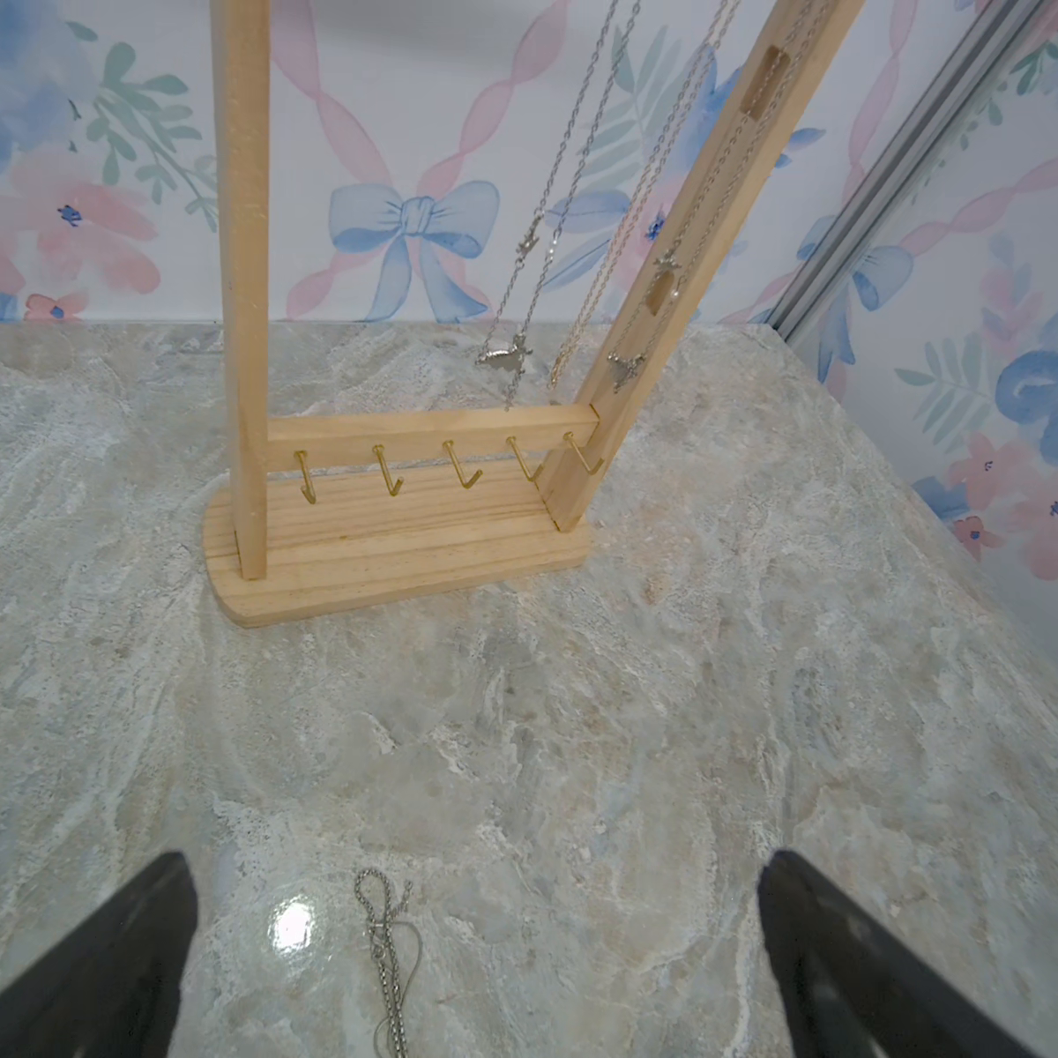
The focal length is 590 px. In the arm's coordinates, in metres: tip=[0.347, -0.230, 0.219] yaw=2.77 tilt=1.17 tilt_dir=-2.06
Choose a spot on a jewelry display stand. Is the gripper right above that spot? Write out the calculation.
Jewelry display stand: at (338, 541)
Spot straight below the gripper: (348, 986)
Gap right in the picture ≈ -0.037 m
Gap up in the picture ≈ 0.203 m
Picture right, in the arm's axes = (cos(yaw), sin(yaw)) = (cos(2.77), sin(2.77)) = (-0.932, 0.363)
Picture up, in the arm's axes = (-sin(yaw), cos(yaw)) = (-0.363, -0.932)
Move = gap right × picture right + gap up × picture up = -0.037 × (-0.932, 0.363) + 0.203 × (-0.363, -0.932) = (-0.039, -0.203) m
Target = tip + move = (0.347, -0.230) + (-0.039, -0.203) = (0.308, -0.433) m
Length of the move = √((-0.039)² + (-0.203)²) = 0.207 m
Lined up (within 0.02 m)? 0.207 ≥ 0.02, so no
